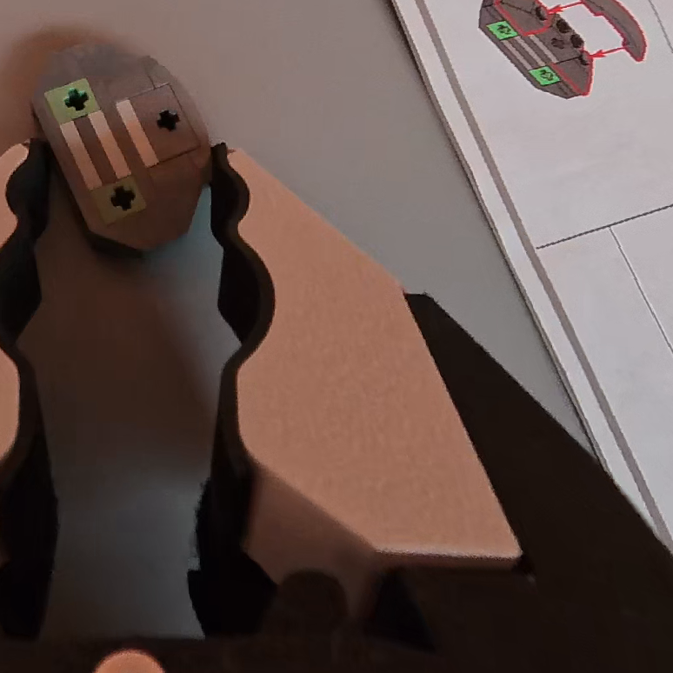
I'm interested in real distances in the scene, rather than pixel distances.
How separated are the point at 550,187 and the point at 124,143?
0.101 m

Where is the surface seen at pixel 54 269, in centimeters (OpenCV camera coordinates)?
(-5.9, -1.4, 13.7)

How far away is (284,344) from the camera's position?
89mm

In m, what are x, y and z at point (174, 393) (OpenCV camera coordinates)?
(-0.034, 0.011, 0.144)

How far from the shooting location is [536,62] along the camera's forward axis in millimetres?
183

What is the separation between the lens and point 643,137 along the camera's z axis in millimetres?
191

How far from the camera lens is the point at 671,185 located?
0.191m

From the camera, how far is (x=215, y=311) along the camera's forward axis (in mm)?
149

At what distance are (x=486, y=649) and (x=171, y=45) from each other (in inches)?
5.29

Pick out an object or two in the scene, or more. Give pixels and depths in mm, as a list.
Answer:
- brown sub-assembly (120,151): 134 mm

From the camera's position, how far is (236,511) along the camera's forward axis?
0.261 feet

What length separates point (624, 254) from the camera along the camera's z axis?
184 millimetres

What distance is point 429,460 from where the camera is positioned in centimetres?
8.0
